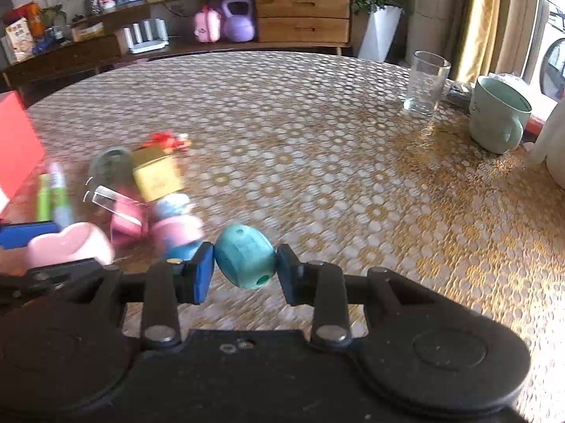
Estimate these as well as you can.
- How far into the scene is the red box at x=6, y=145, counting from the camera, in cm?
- It's 27.2 centimetres away.
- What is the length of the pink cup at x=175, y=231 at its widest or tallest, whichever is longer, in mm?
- I make the pink cup at x=175, y=231 about 40 millimetres.
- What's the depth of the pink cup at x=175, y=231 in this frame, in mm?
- Roughly 201 millimetres from the viewpoint.
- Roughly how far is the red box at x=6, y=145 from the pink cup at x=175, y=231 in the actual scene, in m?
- It comes to 0.276 metres.
